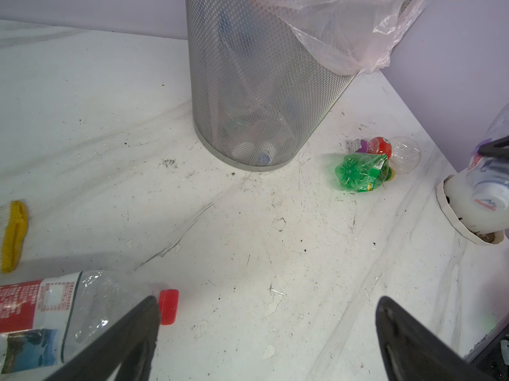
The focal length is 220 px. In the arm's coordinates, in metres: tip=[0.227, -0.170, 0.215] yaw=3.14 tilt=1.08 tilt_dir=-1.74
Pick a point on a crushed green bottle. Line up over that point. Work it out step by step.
Crushed green bottle: pixel (363, 171)
Going straight down, the gripper lands at: (216, 329)
Gap right in the image ≈ 0.216 m
Gap up in the image ≈ 0.218 m
Image right, in the arm's axes = (cos(yaw), sin(yaw)) = (cos(3.14), sin(3.14)) = (-1.000, 0.002)
Image up, in the arm's axes = (-sin(yaw), cos(yaw)) = (-0.002, -1.000)
Move = gap right × image right + gap up × image up = 0.216 × (-1.000, 0.002) + 0.218 × (-0.002, -1.000) = (-0.216, -0.218) m
Target = tip + move = (0.227, -0.170) + (-0.216, -0.218) = (0.011, -0.388) m
Length of the move = √((-0.216)² + (-0.218)²) = 0.307 m
Lined up already (within 0.02 m)? 0.307 ≥ 0.02, so no
